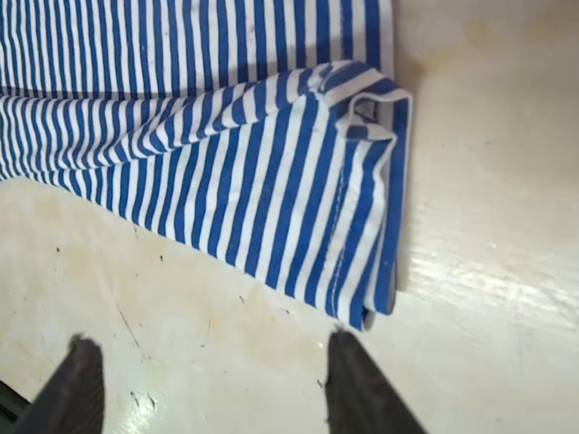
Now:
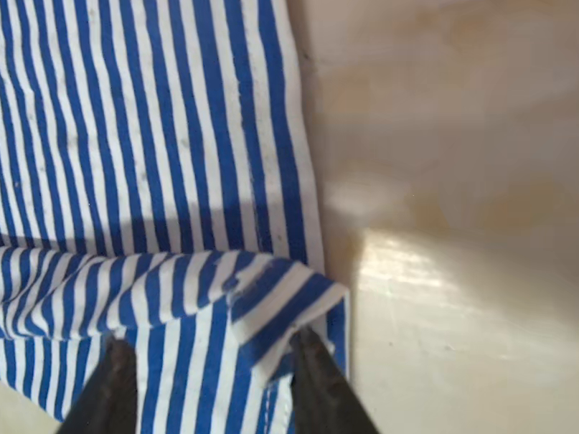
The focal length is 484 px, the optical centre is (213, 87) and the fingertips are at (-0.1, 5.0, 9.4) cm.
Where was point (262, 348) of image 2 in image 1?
[346, 104]
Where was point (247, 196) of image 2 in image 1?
[336, 33]
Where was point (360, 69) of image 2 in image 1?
out of view
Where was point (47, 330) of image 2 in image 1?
[168, 140]
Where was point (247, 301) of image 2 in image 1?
[338, 79]
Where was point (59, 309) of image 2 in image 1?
[179, 123]
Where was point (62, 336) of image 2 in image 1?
[180, 142]
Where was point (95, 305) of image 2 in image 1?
[211, 113]
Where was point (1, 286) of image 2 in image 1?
[124, 124]
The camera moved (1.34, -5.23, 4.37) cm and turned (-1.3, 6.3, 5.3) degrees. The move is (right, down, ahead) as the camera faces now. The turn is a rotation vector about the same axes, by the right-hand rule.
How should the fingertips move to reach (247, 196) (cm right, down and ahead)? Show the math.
Same point in image 1: (336, 33)
Lens distortion: small
Without the rotation = (336, 33) rotated by (1.3, -6.3, -5.3) degrees = (275, 15)
Shift in y = 15 - 196 = -181 px
Pixels from centre = 15 - 87 = -72 px
Depth = (focal length * move down - pixels from centre * move ahead) / shift = (484 * (-5.23) - (-72) * 4.37) / (-181) = (-2531.32 - (-314.64)) / (-181) = -2216.68 / (-181) = 12.2 cm
Right of the camera: about 0.9 cm
Down from the camera: about 2.6 cm
From the fingertips = (right, down, depth) - fingertips = (0.9, 2.6, 12.2) - (-0.1, 5.0, 9.4) = (1.0, -2.4, 2.8) cm
If I closed now, would that point be between the fingertips? no
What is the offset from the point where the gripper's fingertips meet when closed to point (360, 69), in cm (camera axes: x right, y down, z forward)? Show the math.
Same point in image 1: out of view, so can't triangulate
Depth by eye: about 11.3 cm
Right of the camera = (x - centre x) * depth / focal length = (360 - 213) * 11.3 / 484 = 3.4 cm
Down from the camera = (y - centre y) * depth / focal length = (69 - 87) * 11.3 / 484 = -0.4 cm
From the fingertips = (right, down, depth) - fingertips = (3.4, -0.4, 11.3) - (-0.1, 5.0, 9.4) = (3.5, -5.4, 1.9) cm
If I closed now, would that point be between the fingertips? no
